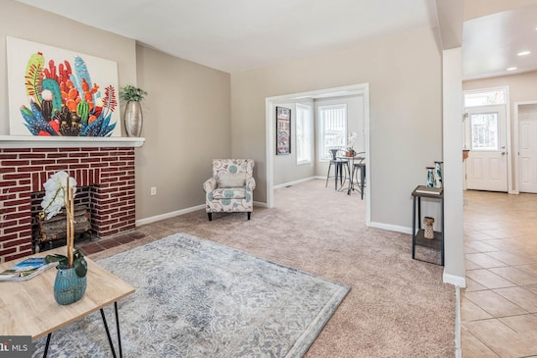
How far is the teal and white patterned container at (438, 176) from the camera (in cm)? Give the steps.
Endpoints: (438, 161), (438, 187)
Real size ~ 29.2 cm
Size in pixels = 187 - 161 = 26 px
Focal length ~ 260 px
Distance = focal length * real size / size in pixels = 260 * 29.2 / 26 = 292.0 cm
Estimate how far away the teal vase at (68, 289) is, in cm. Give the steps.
Endpoints: (70, 267), (70, 304)
Real size ~ 17.5 cm
Size in pixels = 304 - 267 = 37 px
Distance = focal length * real size / size in pixels = 260 * 17.5 / 37 = 123.0 cm
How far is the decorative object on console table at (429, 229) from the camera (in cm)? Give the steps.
Endpoints: (429, 216), (429, 239)
Real size ~ 23.9 cm
Size in pixels = 239 - 216 = 23 px
Distance = focal length * real size / size in pixels = 260 * 23.9 / 23 = 270.2 cm
